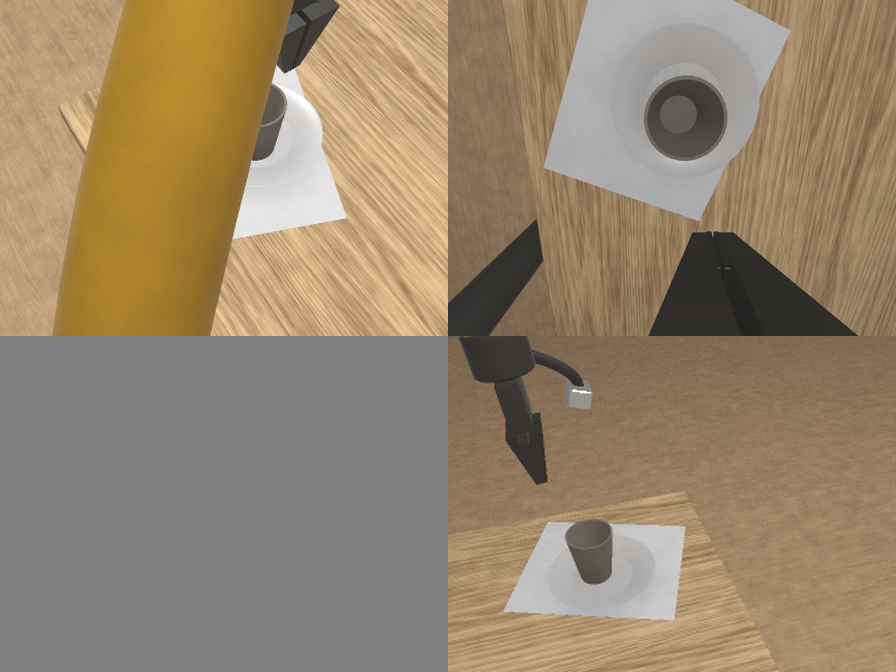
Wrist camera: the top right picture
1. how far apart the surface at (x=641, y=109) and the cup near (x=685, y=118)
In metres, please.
0.053
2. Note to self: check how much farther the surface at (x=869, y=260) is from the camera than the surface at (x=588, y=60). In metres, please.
0.102
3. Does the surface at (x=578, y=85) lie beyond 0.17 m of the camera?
yep
